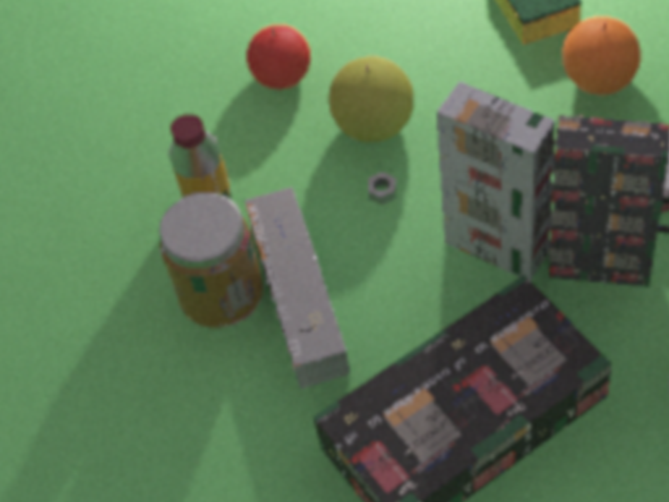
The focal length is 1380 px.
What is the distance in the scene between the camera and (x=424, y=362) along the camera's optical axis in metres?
1.132

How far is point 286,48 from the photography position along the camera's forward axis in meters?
1.349

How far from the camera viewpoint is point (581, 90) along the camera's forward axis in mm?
1356

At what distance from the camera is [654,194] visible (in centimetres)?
110.6

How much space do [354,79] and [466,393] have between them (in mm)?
341

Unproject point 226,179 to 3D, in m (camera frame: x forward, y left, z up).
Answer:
(1.288, 0.099, 0.066)

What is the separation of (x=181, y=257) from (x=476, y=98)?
0.907 ft

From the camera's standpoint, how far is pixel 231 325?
1.241m

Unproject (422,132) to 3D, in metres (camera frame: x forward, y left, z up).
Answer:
(1.345, -0.086, 0.116)

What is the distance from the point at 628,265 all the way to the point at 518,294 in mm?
110

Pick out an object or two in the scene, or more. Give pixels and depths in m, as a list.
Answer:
- box [495,179]: 1.140 m

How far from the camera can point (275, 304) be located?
1.208 metres

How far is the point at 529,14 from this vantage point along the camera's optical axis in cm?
137.1

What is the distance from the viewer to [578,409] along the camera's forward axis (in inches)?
44.75
